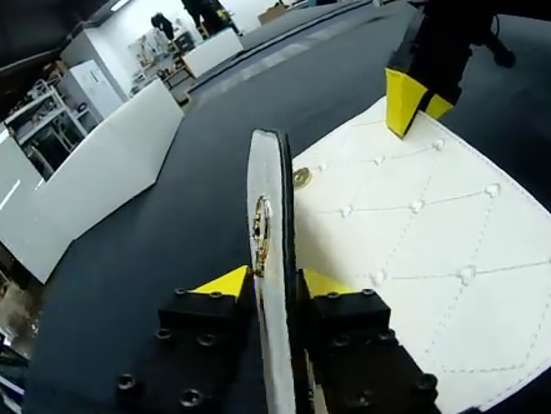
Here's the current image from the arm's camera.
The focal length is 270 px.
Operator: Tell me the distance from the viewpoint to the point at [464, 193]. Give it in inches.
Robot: Somewhere near 4.2 in.
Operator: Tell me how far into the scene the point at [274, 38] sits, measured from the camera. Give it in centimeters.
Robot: About 116.9 cm from the camera.
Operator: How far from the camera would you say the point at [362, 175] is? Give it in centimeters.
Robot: About 16.2 cm from the camera.
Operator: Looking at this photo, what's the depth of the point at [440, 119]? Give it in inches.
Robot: It's about 8.9 in away.
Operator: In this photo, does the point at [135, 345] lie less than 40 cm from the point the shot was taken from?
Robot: Yes.
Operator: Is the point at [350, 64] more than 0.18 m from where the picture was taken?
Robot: Yes.
